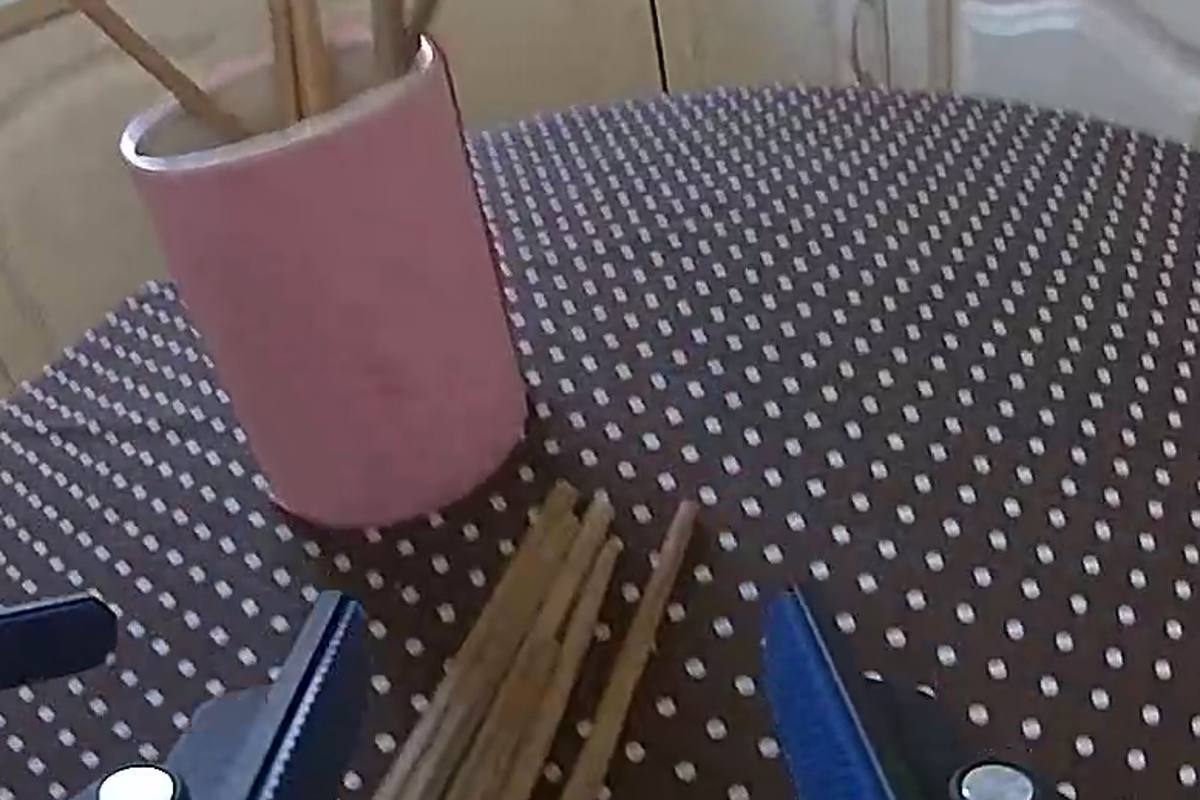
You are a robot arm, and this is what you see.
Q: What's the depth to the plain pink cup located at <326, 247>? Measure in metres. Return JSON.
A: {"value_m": 0.20}
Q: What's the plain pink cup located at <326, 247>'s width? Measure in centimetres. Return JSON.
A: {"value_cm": 8}
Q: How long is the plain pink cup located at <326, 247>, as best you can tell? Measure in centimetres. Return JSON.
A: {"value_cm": 12}
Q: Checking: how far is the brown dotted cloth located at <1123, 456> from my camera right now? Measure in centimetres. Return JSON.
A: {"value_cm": 22}
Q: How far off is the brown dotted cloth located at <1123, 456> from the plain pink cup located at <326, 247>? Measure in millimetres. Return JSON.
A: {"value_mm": 204}
